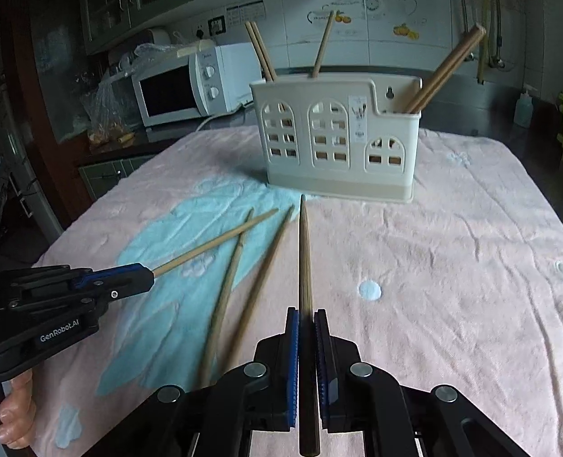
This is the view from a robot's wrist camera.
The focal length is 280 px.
* **depth at pixel (258, 453):** 12.7 centimeters
* **depth of pixel (212, 103):** 85.1 centimeters
* **pixel (231, 201) camera distance:** 36.5 centimeters
* **more distant of pixel (186, 163) / pixel (180, 269):** Pixel (186, 163)
